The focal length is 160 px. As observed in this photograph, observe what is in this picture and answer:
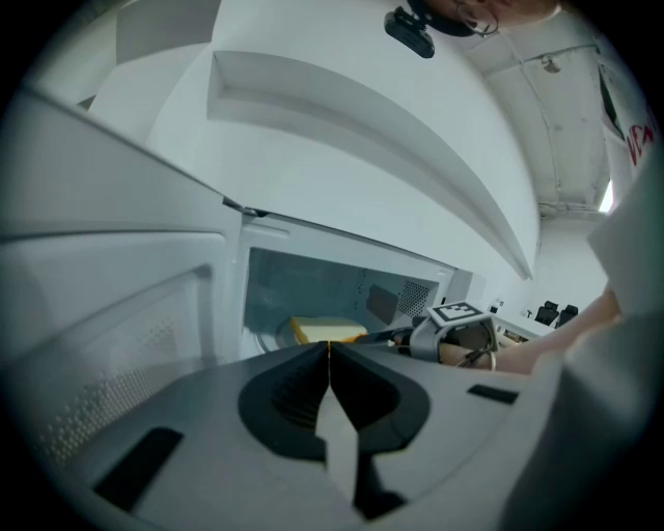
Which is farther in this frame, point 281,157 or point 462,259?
point 462,259

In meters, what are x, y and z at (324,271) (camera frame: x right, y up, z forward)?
(-0.021, -0.014, 0.422)

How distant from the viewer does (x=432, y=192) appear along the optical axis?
25.35 inches

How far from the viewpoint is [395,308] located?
31.2 cm

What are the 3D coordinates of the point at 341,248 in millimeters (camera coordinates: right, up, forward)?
(10, 18, 158)

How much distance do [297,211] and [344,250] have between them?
362 millimetres

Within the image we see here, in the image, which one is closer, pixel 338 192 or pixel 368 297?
pixel 368 297

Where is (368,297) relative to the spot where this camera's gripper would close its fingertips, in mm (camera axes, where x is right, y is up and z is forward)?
(90, -29, 293)

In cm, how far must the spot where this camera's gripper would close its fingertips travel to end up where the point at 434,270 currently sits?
19.2

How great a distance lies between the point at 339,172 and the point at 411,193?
0.337 meters

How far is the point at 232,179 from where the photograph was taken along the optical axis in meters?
0.382

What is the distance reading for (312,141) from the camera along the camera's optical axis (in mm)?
436

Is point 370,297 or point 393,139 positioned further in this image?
point 393,139

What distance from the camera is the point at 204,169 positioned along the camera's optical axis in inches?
13.57

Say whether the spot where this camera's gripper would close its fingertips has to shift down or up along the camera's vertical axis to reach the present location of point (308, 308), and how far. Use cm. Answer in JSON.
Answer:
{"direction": "down", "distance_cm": 6.4}

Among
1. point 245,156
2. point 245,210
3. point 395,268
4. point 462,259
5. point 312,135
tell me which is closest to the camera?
point 245,210

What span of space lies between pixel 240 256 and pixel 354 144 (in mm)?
585

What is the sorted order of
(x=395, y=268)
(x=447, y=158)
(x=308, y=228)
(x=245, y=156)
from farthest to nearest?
(x=447, y=158) → (x=245, y=156) → (x=395, y=268) → (x=308, y=228)

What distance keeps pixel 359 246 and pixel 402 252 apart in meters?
0.064

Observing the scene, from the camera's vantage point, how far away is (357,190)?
1.699ft

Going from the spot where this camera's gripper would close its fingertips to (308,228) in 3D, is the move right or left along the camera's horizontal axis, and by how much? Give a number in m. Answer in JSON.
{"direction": "left", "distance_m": 0.029}

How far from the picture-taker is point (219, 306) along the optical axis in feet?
0.315

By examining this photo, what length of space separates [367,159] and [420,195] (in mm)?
302

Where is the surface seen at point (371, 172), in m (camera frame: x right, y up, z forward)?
(0.150, 0.349, 0.524)

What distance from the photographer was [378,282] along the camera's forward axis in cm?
38.2

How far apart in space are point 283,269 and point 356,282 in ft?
0.687

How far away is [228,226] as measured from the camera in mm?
90
